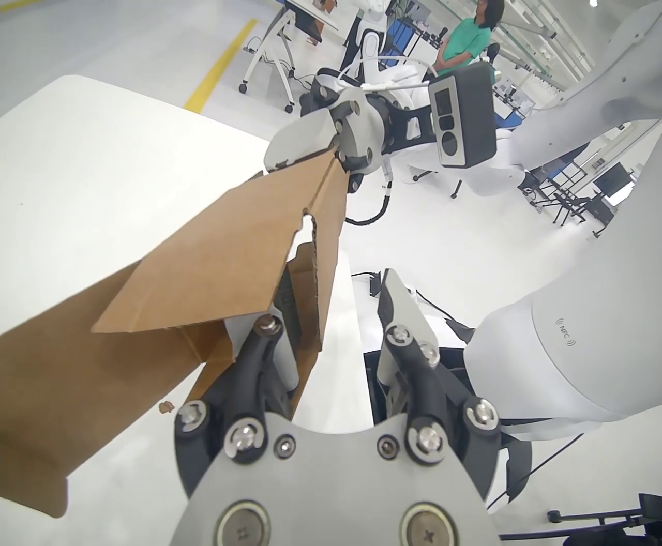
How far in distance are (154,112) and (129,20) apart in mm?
2737

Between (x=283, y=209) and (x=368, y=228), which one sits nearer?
(x=283, y=209)

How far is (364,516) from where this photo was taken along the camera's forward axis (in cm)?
4.6

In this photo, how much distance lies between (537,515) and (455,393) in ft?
6.410

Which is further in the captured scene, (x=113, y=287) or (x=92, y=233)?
(x=92, y=233)

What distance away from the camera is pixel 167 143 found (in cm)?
43.5

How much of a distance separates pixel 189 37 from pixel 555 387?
11.112ft

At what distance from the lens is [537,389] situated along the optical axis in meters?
0.342

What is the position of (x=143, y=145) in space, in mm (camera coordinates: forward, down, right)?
(406, -220, -335)

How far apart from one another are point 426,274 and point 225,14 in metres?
3.980

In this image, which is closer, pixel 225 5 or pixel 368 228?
pixel 368 228

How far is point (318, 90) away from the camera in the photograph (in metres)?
0.188

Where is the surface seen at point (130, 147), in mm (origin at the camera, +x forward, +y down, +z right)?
(391, -210, -348)

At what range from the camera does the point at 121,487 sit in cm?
18.8

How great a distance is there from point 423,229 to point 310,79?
2.084m

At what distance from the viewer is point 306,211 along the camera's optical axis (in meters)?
0.099

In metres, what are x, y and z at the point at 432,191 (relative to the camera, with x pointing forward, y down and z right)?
(2.535, -0.839, 0.978)

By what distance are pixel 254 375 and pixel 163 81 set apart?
2.356 m

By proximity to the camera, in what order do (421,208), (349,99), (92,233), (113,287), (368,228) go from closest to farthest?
(113,287), (349,99), (92,233), (368,228), (421,208)

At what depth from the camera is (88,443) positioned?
0.336ft

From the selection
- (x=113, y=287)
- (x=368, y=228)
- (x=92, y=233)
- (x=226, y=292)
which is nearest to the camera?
(x=226, y=292)

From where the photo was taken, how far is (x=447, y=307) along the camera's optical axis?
167.4 centimetres

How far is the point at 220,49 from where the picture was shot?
7.314 ft
